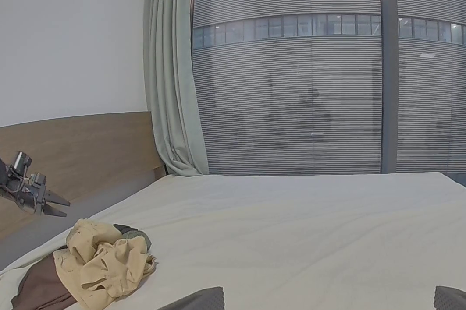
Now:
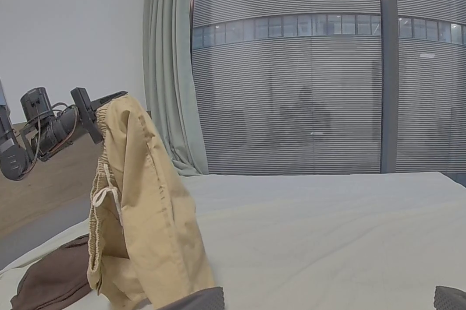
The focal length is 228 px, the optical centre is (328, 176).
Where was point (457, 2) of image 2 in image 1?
[456, 2]
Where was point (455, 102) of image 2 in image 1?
[455, 102]
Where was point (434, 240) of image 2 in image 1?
[434, 240]
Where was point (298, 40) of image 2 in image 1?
[298, 41]
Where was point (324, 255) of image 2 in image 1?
[324, 255]
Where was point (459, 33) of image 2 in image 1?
[459, 34]
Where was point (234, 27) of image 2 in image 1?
[234, 28]
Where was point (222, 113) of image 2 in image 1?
[223, 113]
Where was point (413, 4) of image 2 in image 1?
[412, 4]
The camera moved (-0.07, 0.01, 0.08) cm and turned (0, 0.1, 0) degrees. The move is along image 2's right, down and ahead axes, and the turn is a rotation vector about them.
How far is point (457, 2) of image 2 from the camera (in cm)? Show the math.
Match in image 1: (456, 2)
Lens distortion: too large to triangulate
Depth by eye: about 122.7 cm
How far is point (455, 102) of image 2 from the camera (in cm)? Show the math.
Match in image 1: (455, 102)
Lens distortion: too large to triangulate
Depth by eye: about 140.6 cm
